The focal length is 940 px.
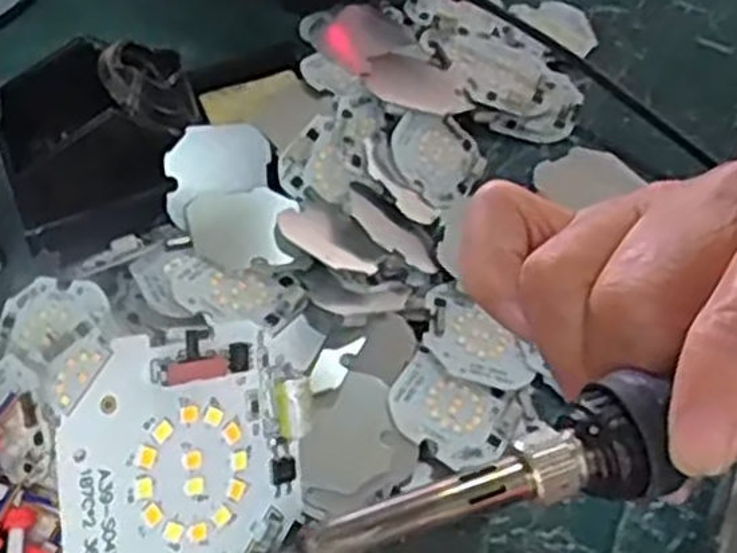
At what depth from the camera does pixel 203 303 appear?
355 millimetres

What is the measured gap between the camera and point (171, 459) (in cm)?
15.3

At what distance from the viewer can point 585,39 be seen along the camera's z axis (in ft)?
1.632

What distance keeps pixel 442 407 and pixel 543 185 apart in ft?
0.429

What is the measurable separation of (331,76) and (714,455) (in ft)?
1.022

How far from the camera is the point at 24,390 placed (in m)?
0.331

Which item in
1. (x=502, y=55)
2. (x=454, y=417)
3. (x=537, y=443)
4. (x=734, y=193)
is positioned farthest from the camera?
(x=502, y=55)

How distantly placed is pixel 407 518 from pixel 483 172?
0.956 ft

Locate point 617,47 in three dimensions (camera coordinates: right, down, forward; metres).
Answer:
(0.128, -0.119, 0.499)

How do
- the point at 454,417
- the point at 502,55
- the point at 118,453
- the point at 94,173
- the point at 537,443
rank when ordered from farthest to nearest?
the point at 502,55, the point at 94,173, the point at 454,417, the point at 537,443, the point at 118,453

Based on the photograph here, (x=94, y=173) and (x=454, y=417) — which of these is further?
(x=94, y=173)

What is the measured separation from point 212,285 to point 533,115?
0.187 m

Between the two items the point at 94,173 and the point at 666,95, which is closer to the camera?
the point at 94,173

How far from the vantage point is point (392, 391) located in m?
0.367

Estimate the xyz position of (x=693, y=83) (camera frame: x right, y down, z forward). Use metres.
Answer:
(0.162, -0.097, 0.487)

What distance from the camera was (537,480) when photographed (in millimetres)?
174

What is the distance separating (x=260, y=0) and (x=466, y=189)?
0.167 meters

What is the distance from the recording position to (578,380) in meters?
0.204

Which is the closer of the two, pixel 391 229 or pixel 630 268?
pixel 630 268

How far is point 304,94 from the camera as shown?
43.7 centimetres

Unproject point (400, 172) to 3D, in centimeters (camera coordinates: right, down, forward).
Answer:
(1.4, -4.6, 41.8)

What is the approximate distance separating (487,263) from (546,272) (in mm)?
18

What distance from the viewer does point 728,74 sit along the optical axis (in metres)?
0.492
